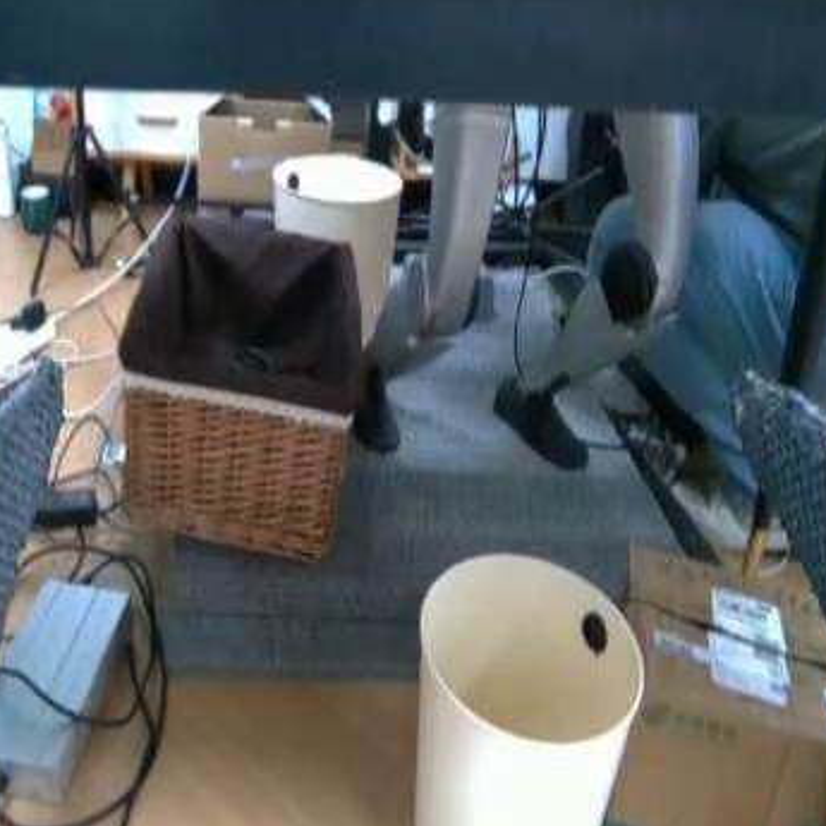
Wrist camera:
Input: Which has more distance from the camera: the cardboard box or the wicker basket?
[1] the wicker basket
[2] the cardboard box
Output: 1
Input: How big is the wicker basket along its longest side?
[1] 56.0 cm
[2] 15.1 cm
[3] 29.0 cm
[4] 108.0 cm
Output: 3
